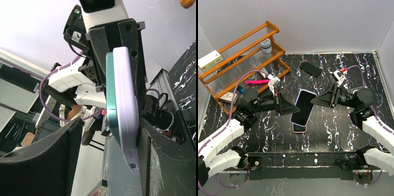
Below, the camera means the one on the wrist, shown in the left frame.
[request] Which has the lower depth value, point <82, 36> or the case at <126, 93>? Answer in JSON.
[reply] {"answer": "case at <126, 93>"}
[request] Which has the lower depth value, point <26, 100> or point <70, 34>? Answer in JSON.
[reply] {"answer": "point <70, 34>"}
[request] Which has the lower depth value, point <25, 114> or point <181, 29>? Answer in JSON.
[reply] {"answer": "point <181, 29>"}
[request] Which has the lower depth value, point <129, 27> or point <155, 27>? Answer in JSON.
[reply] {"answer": "point <129, 27>"}
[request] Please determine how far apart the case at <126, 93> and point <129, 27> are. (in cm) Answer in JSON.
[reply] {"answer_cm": 12.8}
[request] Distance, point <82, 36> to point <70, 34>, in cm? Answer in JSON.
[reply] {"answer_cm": 2.3}
